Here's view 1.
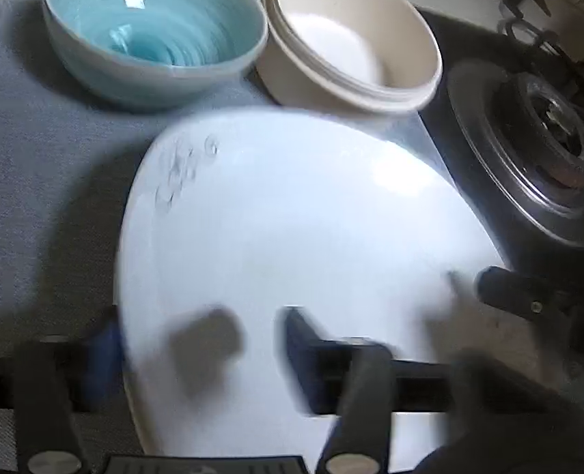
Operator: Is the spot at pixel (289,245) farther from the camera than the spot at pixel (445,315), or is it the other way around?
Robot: The spot at pixel (445,315) is further.
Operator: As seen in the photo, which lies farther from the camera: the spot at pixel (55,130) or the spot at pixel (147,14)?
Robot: Probably the spot at pixel (147,14).
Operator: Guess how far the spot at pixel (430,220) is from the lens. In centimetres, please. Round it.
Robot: I'd say 23 cm.
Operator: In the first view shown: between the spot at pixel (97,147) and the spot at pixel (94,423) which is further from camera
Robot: the spot at pixel (97,147)
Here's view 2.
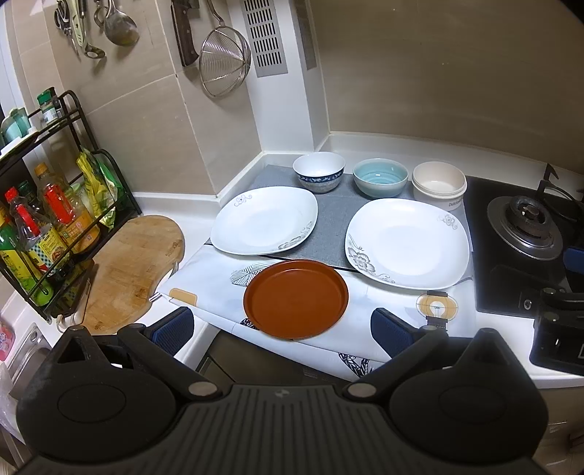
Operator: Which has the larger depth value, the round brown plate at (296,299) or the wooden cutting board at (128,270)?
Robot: The wooden cutting board is the more distant one.
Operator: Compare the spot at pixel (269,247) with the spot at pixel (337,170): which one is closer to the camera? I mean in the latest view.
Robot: The closer one is the spot at pixel (269,247).
